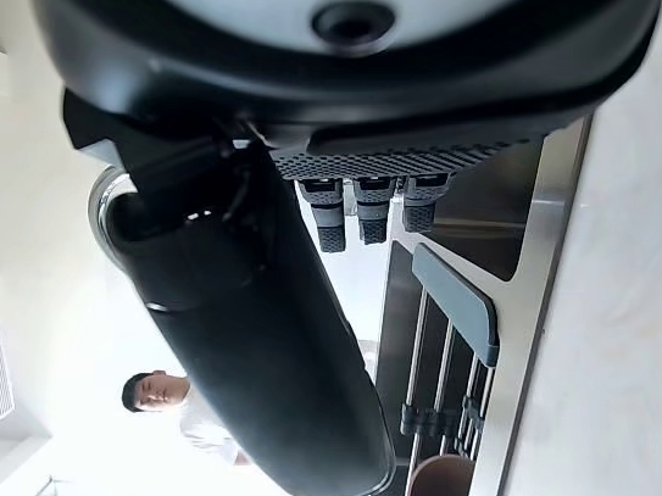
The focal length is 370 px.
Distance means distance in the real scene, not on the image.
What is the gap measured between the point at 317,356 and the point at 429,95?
0.152ft

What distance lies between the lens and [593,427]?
12.2 centimetres

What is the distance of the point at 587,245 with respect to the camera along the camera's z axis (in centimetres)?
14.0

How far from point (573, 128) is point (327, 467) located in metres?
0.160

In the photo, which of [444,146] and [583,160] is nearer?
[444,146]

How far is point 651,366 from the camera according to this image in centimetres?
10.4

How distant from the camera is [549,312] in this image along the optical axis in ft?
0.521

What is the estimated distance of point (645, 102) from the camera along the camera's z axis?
120mm

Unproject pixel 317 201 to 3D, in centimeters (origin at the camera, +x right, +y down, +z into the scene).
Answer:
(-0.5, -1.7, 14.1)

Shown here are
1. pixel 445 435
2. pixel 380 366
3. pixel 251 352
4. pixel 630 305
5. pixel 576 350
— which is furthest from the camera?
pixel 380 366

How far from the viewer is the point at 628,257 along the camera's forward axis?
11.9cm

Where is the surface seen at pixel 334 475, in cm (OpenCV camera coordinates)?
(0.1, 5.3, 8.1)

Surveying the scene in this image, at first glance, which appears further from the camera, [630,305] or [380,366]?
[380,366]

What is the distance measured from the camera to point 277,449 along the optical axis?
74mm

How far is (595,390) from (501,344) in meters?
0.066

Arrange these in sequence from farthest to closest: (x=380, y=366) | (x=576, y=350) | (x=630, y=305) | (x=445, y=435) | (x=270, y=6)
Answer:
(x=380, y=366)
(x=445, y=435)
(x=576, y=350)
(x=630, y=305)
(x=270, y=6)

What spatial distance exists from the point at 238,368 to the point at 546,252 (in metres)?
0.150

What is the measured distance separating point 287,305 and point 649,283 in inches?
4.42

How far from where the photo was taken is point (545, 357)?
0.517ft

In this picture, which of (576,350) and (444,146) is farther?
(576,350)

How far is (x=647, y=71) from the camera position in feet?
0.395

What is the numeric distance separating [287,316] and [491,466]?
187 millimetres

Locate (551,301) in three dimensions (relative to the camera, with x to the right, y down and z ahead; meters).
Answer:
(0.094, 0.023, 0.158)
